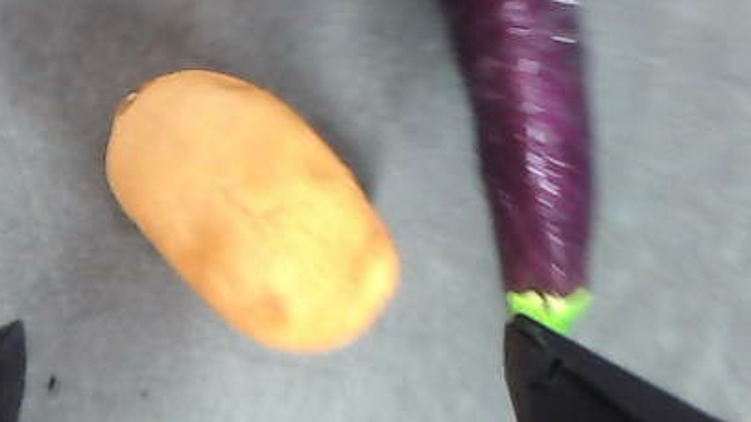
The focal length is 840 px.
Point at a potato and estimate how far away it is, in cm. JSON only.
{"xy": [251, 207], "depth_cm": 21.8}
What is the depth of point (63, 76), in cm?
26.0
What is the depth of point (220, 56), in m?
0.27
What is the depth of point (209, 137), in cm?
21.7
